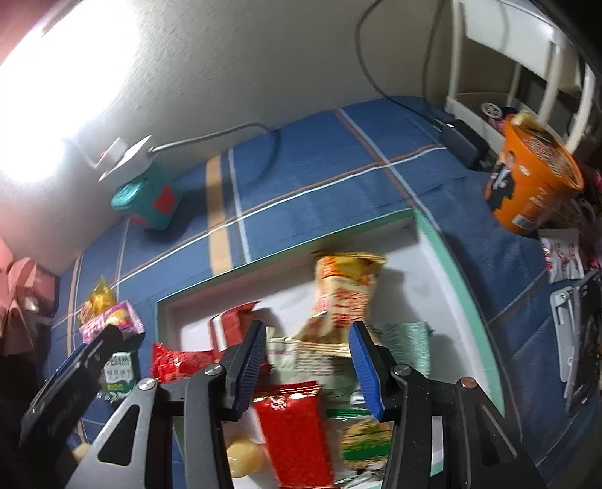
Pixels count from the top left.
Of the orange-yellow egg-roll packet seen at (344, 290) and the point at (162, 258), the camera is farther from the point at (162, 258).
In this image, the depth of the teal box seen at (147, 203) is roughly 10 in.
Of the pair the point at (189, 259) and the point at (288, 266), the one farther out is the point at (189, 259).
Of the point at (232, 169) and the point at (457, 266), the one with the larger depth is the point at (232, 169).
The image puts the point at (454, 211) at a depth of 9 in.
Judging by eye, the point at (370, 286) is 7 in from the camera.
